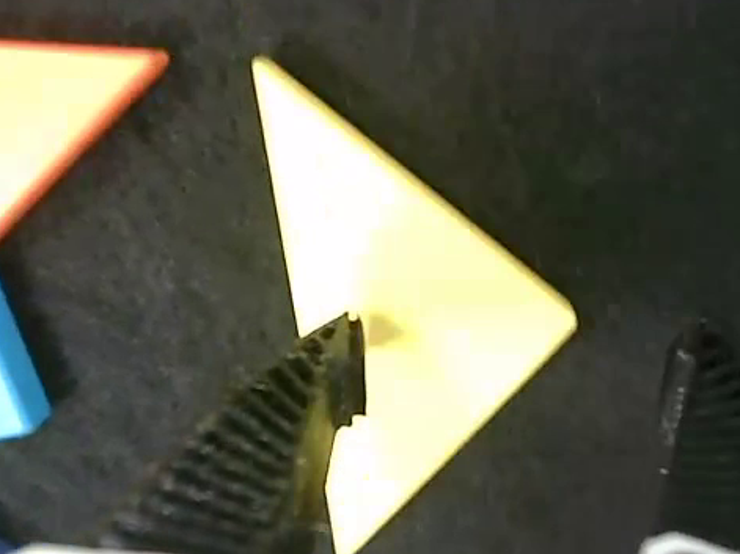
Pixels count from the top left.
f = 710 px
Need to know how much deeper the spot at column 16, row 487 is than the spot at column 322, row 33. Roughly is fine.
0.04 m
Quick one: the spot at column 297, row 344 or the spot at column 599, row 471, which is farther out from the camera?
the spot at column 599, row 471
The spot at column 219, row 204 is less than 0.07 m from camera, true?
nope
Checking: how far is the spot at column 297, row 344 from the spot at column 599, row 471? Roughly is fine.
0.07 m
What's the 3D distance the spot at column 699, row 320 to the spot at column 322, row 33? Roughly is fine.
0.08 m
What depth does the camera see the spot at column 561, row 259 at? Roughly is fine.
0.12 m
